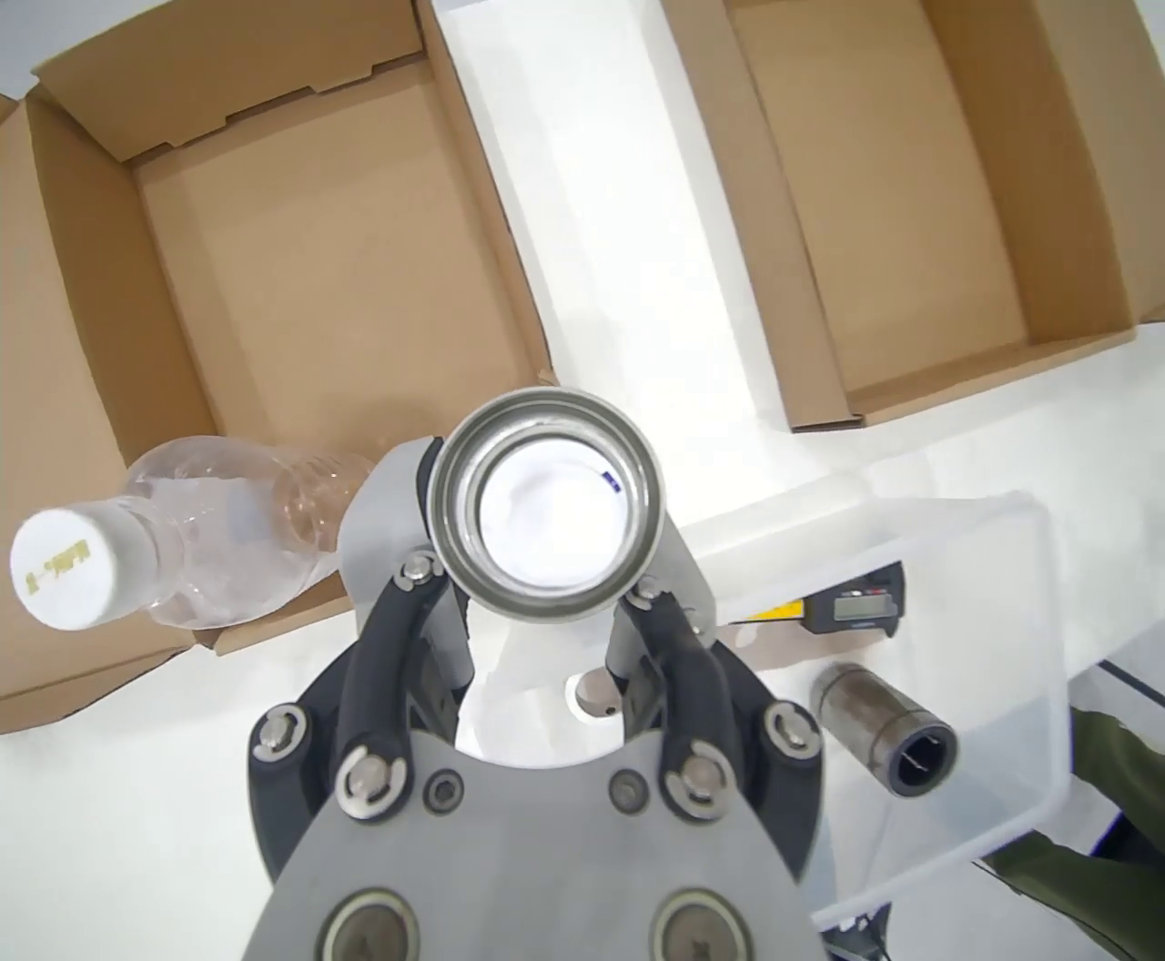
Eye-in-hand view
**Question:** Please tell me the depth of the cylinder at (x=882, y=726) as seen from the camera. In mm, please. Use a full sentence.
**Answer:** Looking through the camera, the cylinder at (x=882, y=726) is about 242 millimeters away.

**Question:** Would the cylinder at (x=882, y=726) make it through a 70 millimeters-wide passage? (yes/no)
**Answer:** yes

